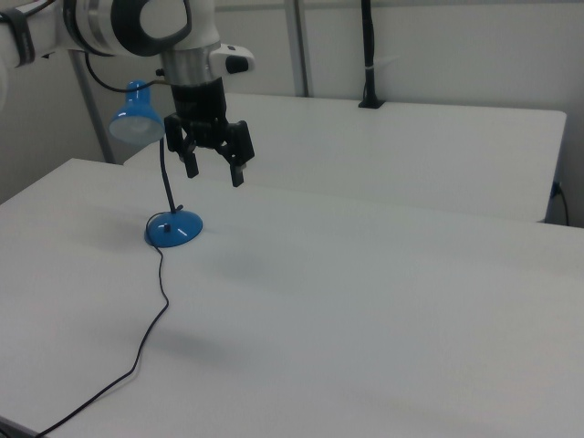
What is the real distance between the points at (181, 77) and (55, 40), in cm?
16.3
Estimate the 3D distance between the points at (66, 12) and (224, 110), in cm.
24.2
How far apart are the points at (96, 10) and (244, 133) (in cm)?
25.8
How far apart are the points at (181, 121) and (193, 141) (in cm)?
3.6
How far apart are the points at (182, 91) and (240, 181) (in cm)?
15.9
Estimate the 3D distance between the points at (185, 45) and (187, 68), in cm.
3.2
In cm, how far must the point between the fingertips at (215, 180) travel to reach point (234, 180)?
5.0
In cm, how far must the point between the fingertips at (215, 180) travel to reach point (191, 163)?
5.0
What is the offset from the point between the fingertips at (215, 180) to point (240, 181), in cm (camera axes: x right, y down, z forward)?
4.3, 0.4, -3.7
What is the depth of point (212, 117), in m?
0.805
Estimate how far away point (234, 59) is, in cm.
77.8
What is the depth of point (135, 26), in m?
0.655
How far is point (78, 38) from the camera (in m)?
0.709
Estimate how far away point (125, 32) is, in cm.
65.6
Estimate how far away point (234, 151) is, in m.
0.851
